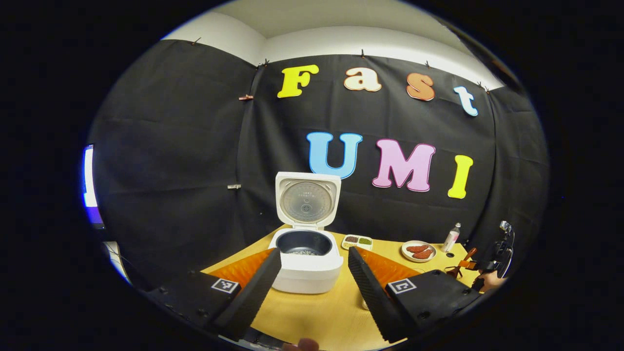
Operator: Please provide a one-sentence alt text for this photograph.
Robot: A fisheye view shows two gripper jaws facing a table of kitchen items, with colourful letters on a black curtain behind it.
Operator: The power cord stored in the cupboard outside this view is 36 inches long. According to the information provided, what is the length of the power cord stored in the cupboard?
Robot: 36 inches
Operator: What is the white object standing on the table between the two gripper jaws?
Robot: It is a rice cooker.
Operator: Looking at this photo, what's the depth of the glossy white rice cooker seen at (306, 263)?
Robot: Around 35.7 centimeters.
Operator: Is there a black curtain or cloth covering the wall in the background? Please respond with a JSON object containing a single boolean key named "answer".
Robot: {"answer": true}
